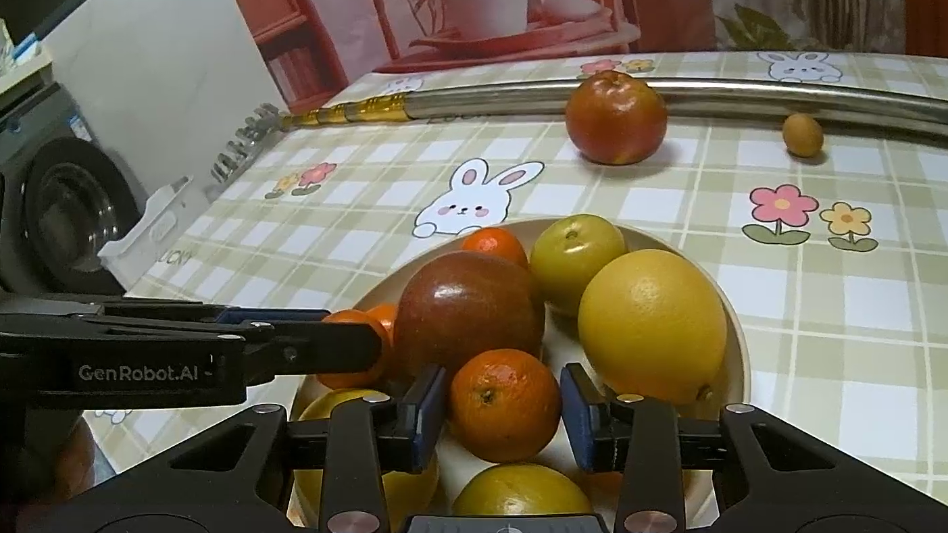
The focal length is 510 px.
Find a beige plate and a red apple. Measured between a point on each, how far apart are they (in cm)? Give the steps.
Beige plate: at (738, 391), depth ≈ 16.1 cm
Red apple: at (614, 116), depth ≈ 30.1 cm
Offset in the image plane ≈ 13.6 cm
Depth offset = 30.1 − 16.1 = 14.0 cm
Total distance = √(offset in the image plane² + depth offset²) = √(13.6² + 14.0²) = 19.5 cm
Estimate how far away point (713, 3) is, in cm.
57.7
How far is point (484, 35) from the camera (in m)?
0.734
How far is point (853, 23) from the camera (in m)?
0.496
